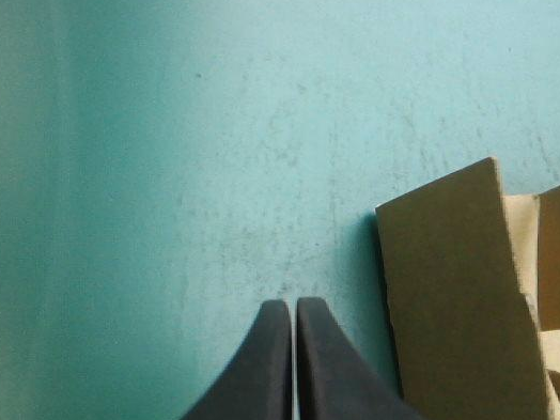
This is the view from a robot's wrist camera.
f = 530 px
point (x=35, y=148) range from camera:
29.5 centimeters
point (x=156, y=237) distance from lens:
29.4 centimeters
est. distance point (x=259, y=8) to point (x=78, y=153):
15.2 centimeters
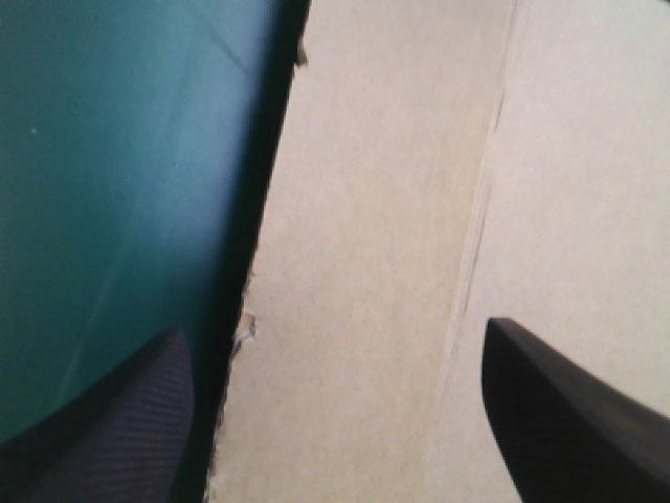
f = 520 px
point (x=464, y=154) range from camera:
22.1 centimeters
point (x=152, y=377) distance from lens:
9.6 centimeters
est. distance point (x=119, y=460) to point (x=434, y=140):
16.9 centimeters
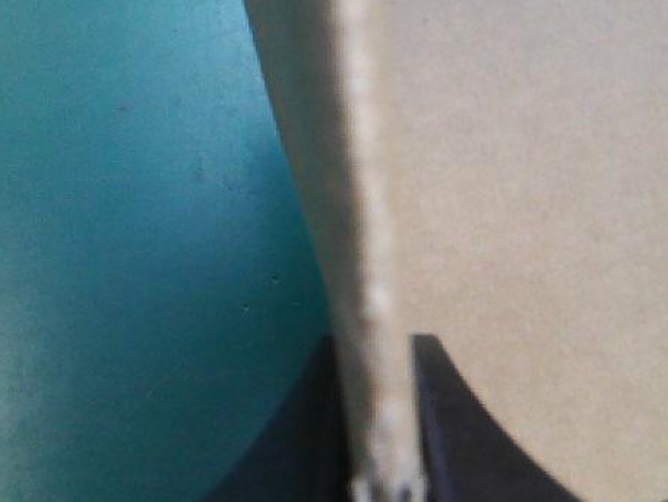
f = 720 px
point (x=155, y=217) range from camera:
25.3 centimeters
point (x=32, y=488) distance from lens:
24.9 centimeters
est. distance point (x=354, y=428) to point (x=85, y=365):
18.0 centimeters
